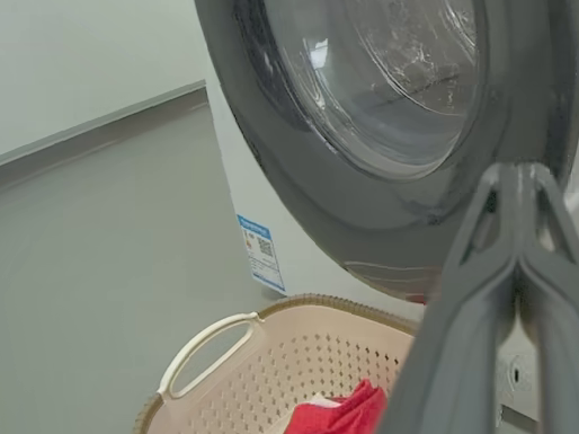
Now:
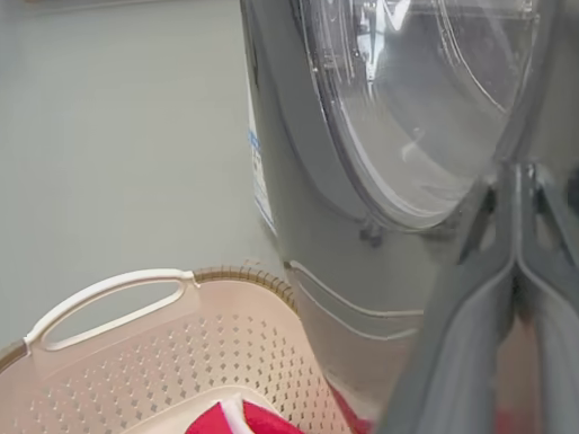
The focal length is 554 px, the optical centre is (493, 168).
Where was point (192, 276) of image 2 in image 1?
[256, 315]
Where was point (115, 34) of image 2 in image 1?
[42, 200]
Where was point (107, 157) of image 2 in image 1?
[100, 293]
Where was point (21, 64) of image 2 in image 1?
out of view
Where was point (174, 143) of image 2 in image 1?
[151, 263]
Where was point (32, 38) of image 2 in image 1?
out of view
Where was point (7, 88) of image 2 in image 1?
out of view
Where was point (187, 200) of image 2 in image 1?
[189, 298]
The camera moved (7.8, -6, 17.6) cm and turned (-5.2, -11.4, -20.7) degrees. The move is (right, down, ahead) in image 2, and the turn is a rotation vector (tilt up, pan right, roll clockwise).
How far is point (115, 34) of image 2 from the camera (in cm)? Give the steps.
Match in image 1: (42, 200)
Lens distortion: too large to triangulate
Depth by eye: about 90.6 cm
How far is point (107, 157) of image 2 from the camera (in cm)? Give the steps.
Match in image 1: (100, 293)
Lens distortion: small
Corrected for the turn = (100, 293) rotated by (5.2, 11.4, 20.7) degrees = (239, 120)
Shift in x = 239 - 107 = 132 px
Pixels from centre = 239 - 493 = -254 px
Depth = (focal length * move right - pixels from centre * move ahead) / shift = (554 * 7.8 - (-254) * 17.6) / 132 = (4321.2 - (-4470.4)) / 132 = 8791.6 / 132 = 66.6 cm
